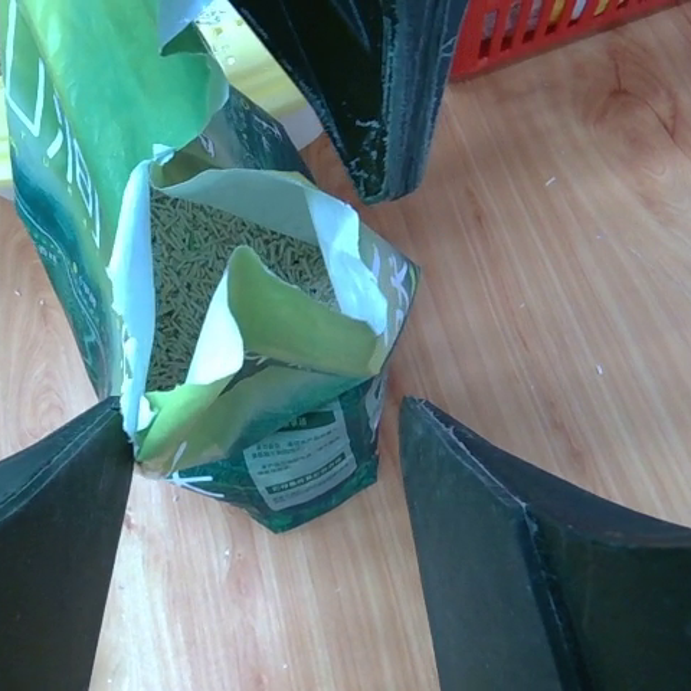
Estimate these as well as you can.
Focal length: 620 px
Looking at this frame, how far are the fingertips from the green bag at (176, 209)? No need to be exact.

Roughly 5 cm.

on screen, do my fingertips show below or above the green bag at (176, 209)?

Below.

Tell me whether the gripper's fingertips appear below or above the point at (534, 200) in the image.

Below.

